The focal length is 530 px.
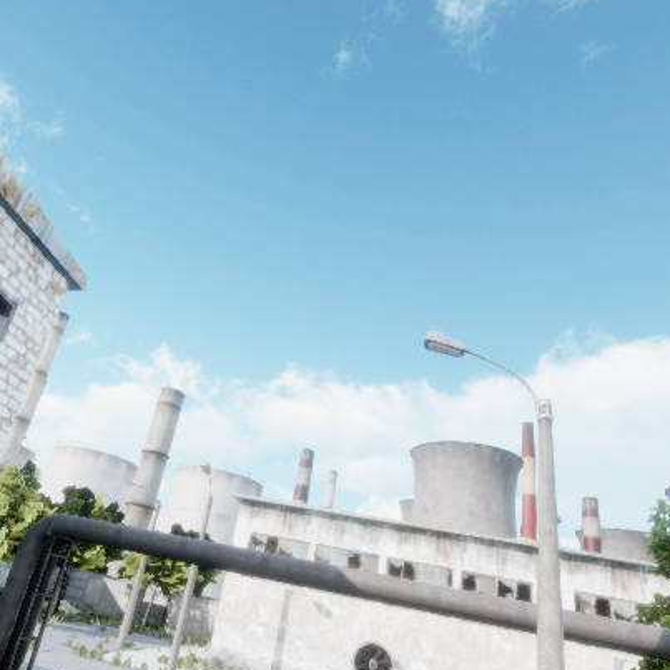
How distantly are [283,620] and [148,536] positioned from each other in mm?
19528

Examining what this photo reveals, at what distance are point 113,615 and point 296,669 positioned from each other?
27750 mm

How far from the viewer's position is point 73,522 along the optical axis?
13503 mm

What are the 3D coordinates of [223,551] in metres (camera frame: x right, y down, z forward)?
(-2.90, 5.53, 13.04)

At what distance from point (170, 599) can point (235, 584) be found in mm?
26002

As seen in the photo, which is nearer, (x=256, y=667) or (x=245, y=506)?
(x=256, y=667)

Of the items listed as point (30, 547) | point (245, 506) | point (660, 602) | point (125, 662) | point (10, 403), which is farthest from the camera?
point (245, 506)

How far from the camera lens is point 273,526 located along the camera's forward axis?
31.9 meters

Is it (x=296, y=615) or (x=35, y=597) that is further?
(x=296, y=615)

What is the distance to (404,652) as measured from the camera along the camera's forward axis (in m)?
28.5

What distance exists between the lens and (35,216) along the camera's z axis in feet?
39.0

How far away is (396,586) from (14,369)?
10467mm

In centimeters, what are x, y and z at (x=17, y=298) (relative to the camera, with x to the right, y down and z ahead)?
(-762, -86, 1184)

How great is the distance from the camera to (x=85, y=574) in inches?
2051

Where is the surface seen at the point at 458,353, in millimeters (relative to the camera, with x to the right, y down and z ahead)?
(2556, 438, 12000)

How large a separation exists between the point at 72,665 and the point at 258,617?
10.5m

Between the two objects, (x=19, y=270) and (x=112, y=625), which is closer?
(x=19, y=270)

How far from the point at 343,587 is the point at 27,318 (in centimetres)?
1010

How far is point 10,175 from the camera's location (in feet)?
36.1

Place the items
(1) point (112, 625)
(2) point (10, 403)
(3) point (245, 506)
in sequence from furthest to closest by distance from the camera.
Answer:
(1) point (112, 625) > (3) point (245, 506) > (2) point (10, 403)

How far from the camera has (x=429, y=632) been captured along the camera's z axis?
28934mm

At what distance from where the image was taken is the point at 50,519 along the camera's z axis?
13571 millimetres

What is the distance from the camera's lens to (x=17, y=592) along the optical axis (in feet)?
41.8
